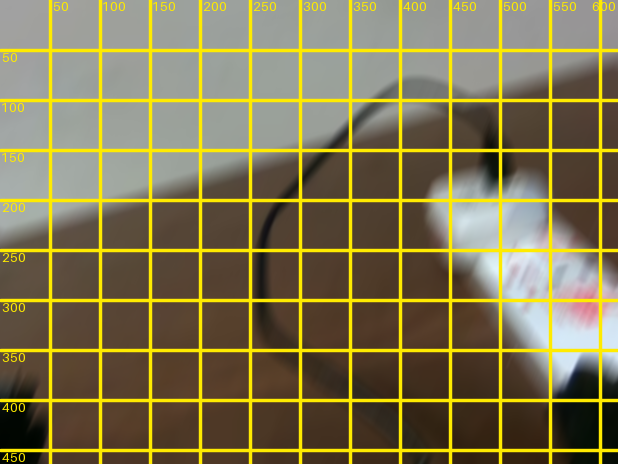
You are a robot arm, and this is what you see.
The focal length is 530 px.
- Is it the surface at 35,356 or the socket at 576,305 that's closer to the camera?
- the socket at 576,305
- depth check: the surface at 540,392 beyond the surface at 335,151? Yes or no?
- no
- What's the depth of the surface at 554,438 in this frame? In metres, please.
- approx. 0.248m
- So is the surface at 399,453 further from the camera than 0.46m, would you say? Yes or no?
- no
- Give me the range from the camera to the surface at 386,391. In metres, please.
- approx. 0.294m
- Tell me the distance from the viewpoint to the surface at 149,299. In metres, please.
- approx. 0.424m
